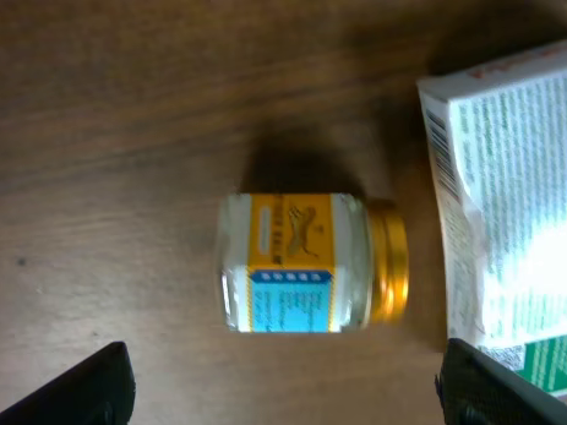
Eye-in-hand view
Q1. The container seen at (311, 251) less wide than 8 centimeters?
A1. yes

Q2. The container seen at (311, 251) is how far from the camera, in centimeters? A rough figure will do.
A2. 10 centimeters

